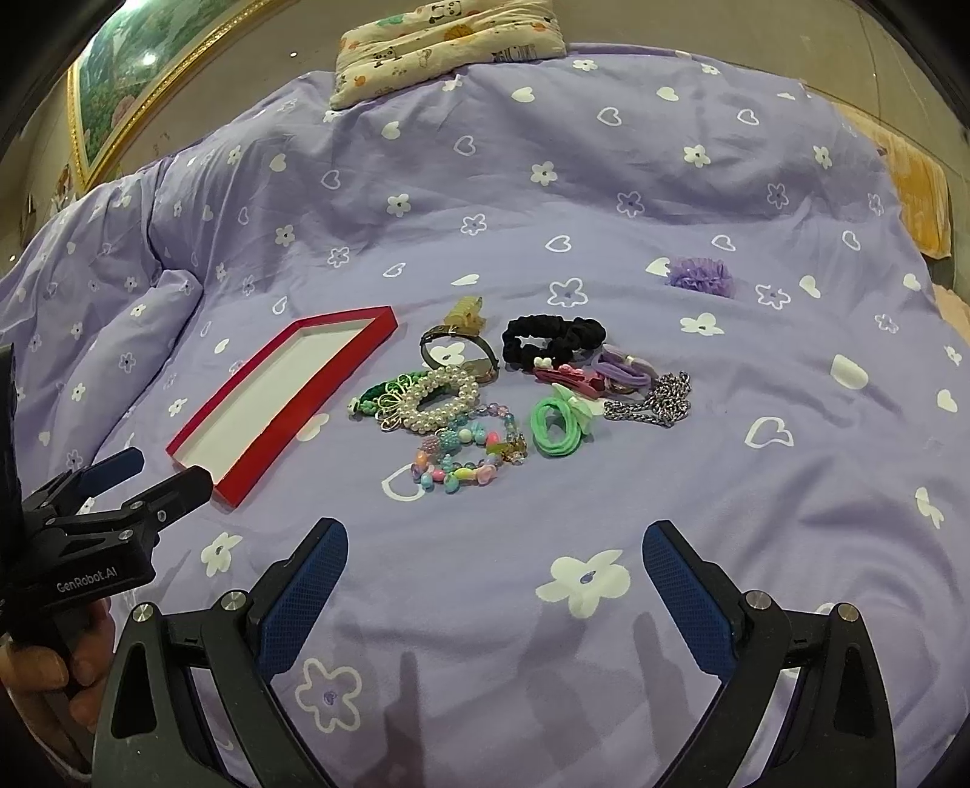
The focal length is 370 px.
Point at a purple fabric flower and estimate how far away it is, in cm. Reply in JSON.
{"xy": [702, 274], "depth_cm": 31.8}
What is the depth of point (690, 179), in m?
0.403
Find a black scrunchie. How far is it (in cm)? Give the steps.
Location: (567, 334)
Edge pixels: (503, 348), (605, 332)
Apparent size = √((605 - 503)² + (348 - 332)²) = 103 px
True size ≈ 8.5 cm
Distance from the camera = focal length · true size / apparent size = 370 · 8.5 / 103 = 30.5 cm
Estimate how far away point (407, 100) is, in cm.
47.1
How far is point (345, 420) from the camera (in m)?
0.314
